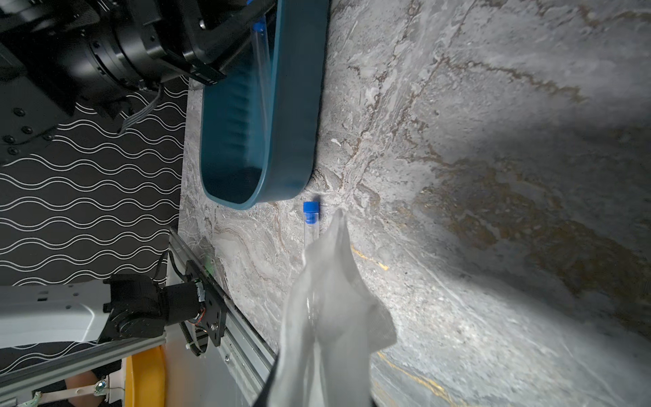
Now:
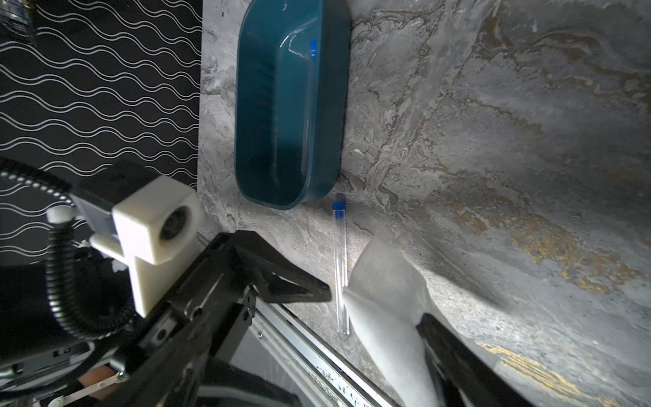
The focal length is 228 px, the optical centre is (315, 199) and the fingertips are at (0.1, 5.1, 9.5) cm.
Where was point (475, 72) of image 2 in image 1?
[480, 25]
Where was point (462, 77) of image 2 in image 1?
[463, 35]
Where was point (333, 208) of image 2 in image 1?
[304, 210]
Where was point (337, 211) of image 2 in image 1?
[309, 213]
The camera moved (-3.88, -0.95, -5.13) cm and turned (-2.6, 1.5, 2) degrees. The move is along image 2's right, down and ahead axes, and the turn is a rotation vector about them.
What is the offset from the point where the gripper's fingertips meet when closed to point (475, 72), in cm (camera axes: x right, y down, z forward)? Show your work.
Same point in image 1: (480, 25)
Lens distortion: small
Corrected for the turn = (480, 25) rotated by (2.6, -1.5, -2) degrees = (471, 6)
Shift in y = 6 - 72 = -66 px
Pixels from centre = 6 - 199 = -193 px
Depth = (focal length * move down - pixels from centre * move ahead) / shift = (228 * (-0.95) - (-193) * (-5.13)) / (-66) = (-216.6 - 990.09) / (-66) = -1206.69 / (-66) = 18.3 cm
Right of the camera: about 12.9 cm
Down from the camera: about -9.6 cm
From the fingertips = (right, down, depth) - fingertips = (12.9, -9.6, 18.3) - (0.1, 5.1, 9.5) = (12.8, -14.7, 8.8) cm
Is that point where the fingertips would close? no
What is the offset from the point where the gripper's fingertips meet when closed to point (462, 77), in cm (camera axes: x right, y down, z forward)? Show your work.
Same point in image 1: (463, 35)
Lens distortion: small
Corrected for the turn = (463, 35) rotated by (2.6, -1.5, -2) degrees = (454, 17)
Shift in y = 17 - 77 = -60 px
Pixels from centre = 17 - 199 = -182 px
Depth = (focal length * move down - pixels from centre * move ahead) / shift = (228 * (-0.95) - (-182) * (-5.13)) / (-60) = (-216.6 - 933.66) / (-60) = -1150.26 / (-60) = 19.2 cm
Right of the camera: about 12.5 cm
Down from the camera: about -9.6 cm
From the fingertips = (right, down, depth) - fingertips = (12.5, -9.6, 19.2) - (0.1, 5.1, 9.5) = (12.4, -14.7, 9.7) cm
Is that point where the fingertips would close? no
